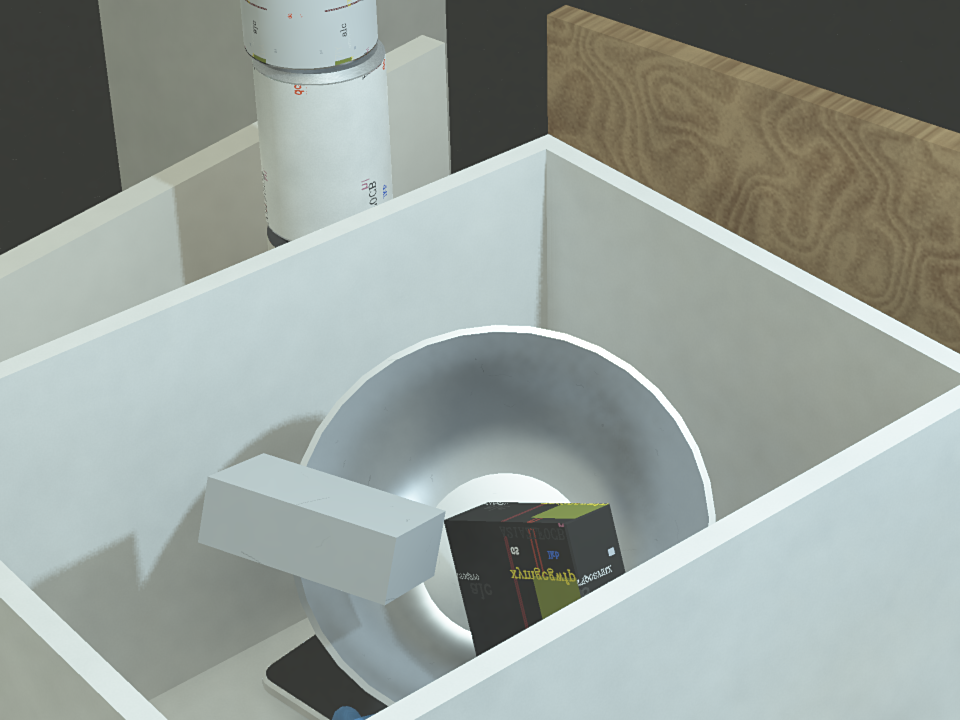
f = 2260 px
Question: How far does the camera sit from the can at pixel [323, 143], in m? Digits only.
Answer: 1.242

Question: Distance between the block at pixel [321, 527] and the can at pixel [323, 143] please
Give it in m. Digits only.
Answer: 0.355

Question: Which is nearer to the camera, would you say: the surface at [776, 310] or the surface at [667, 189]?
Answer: surface at [776, 310]

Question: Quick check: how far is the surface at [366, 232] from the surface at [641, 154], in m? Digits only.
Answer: 0.441

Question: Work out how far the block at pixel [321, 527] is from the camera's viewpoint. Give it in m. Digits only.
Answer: 0.942

